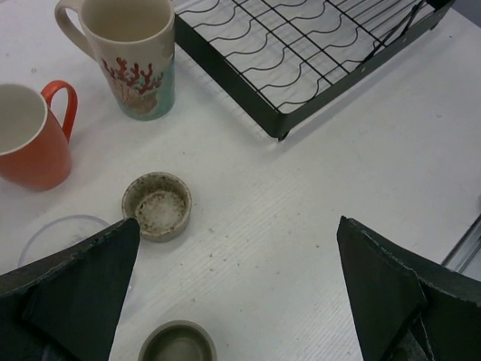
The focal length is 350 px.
Under 20 centimeters from the camera, pixel x=196, y=292? Return a boolean.
false

What's the distance to the speckled cup near x=157, y=206 from the camera position?
Close to 40.5 centimeters.

Range to pixel x=250, y=60?
Approximately 49.4 centimeters.

What's the z-distance of the dark cup near x=176, y=360 from the camera?
About 33.4 centimeters from the camera.

